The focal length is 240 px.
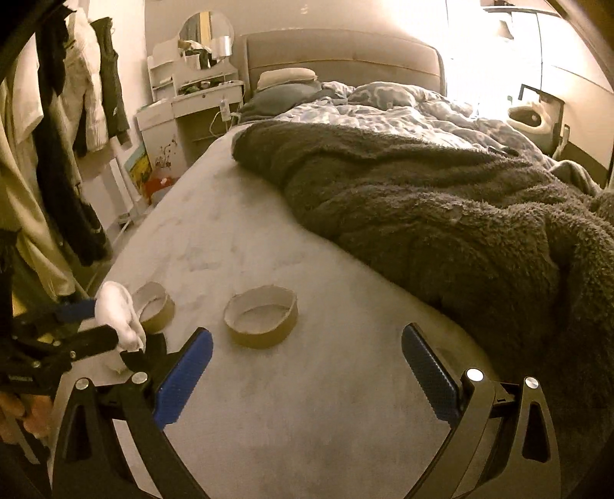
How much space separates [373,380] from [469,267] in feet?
0.316

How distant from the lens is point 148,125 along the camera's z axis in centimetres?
113.9

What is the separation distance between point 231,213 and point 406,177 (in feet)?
0.749

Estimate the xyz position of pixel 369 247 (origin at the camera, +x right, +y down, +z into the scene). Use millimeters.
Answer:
(55, -10, 201)

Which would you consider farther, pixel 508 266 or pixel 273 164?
pixel 273 164

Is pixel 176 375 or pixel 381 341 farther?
pixel 381 341

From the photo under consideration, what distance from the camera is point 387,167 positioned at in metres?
0.258

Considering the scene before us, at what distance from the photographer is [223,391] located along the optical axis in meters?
0.136

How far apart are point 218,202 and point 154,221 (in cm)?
11.8

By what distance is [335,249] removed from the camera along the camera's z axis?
0.231m

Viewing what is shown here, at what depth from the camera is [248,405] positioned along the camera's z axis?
0.422 feet

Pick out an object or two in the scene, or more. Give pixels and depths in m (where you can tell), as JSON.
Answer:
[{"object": "dark fluffy blanket", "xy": [441, 215], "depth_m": 0.148}, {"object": "wad", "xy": [118, 315], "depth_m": 0.128}, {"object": "white dressing table", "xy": [191, 96], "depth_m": 1.106}, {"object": "patterned duvet", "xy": [384, 108]}]

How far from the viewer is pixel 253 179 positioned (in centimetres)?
38.5

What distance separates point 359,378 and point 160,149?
5.832 ft

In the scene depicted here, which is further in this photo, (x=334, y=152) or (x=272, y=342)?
(x=334, y=152)

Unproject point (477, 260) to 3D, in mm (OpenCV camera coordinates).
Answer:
(108, 1, 121)

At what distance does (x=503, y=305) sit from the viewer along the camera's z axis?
0.108m

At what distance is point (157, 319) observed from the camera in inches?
6.57
